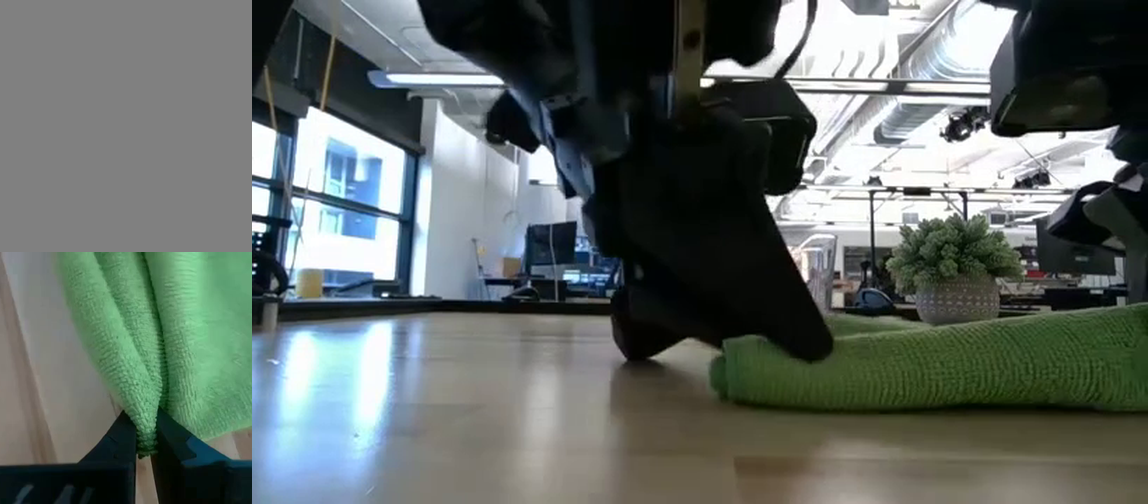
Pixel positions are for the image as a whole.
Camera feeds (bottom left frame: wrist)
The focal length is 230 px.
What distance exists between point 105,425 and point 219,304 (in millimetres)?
87

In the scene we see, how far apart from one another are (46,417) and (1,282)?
0.275ft

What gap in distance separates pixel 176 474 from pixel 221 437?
6.4 cm

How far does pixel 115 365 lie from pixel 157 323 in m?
0.03

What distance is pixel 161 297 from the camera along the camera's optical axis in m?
0.12

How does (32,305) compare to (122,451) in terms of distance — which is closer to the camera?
(122,451)

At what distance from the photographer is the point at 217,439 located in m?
0.11

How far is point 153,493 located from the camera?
115 mm

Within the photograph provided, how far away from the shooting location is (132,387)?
99 millimetres

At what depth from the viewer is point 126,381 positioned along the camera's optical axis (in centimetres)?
10.0

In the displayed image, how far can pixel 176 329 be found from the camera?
0.369ft

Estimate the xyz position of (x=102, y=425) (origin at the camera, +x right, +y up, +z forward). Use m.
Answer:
(-0.013, -0.025, 0.121)

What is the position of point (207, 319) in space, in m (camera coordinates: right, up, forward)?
(0.042, 0.030, 0.118)

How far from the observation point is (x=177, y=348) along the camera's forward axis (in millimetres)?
111

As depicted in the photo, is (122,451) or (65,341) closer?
(122,451)

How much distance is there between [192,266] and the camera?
117mm

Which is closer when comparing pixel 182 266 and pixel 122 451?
pixel 122 451
